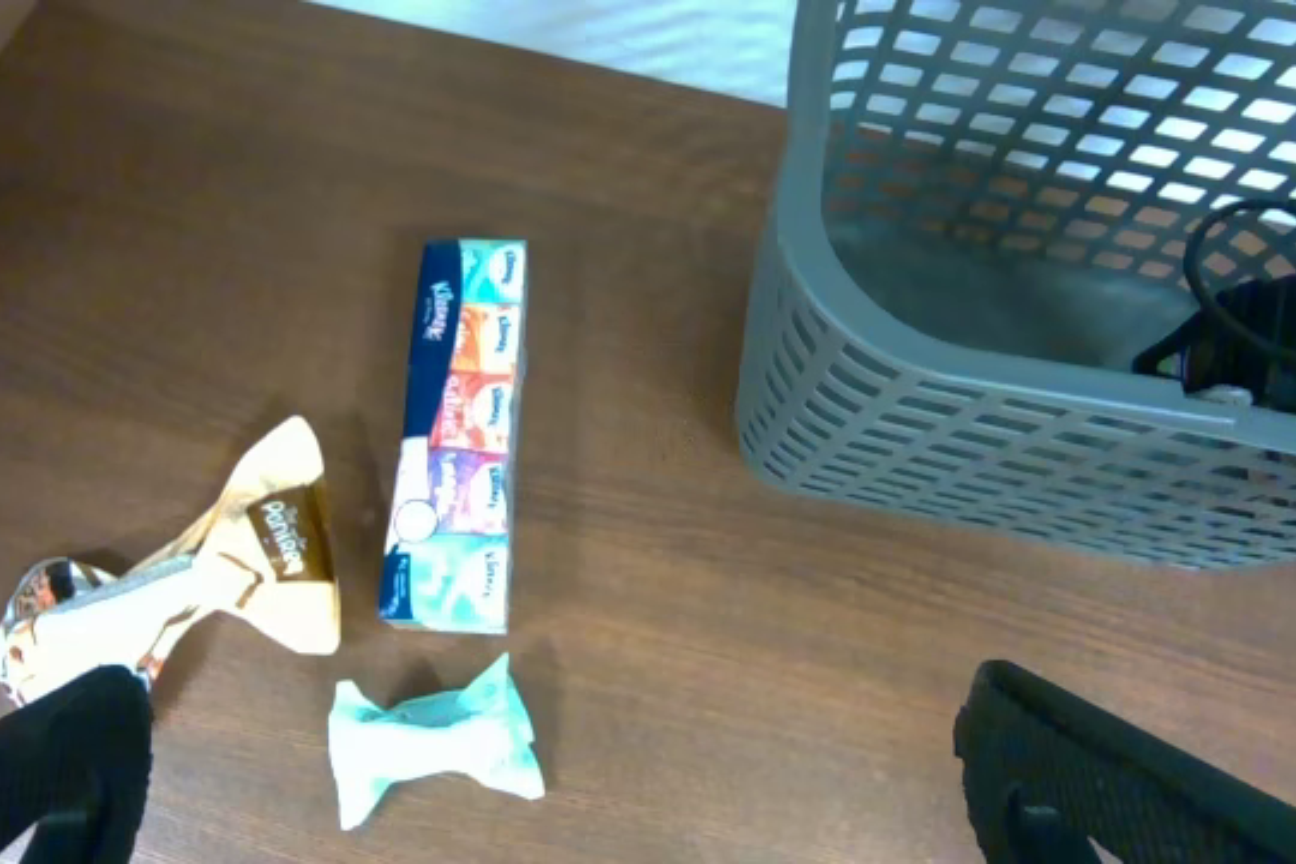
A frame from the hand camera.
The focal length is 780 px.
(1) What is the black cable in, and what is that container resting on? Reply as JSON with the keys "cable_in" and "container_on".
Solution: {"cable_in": "basket", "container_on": "brown wooden surface"}
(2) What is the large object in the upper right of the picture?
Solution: A grey plastic basket
(3) What is the true 3D distance from the Kleenex tissue multipack near (457, 430) to the object near (438, 738)? Answer in a sentence.
Solution: The distance separating the Kleenex tissue multipack near (457, 430) and the object near (438, 738) is roughly 182 mm.
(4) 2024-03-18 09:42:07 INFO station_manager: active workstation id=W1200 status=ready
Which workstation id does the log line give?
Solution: The log line gives the workstation id W1200.
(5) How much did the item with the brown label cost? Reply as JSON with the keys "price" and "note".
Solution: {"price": null, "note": "The photo doesn't show what it cost, so I can't tell."}
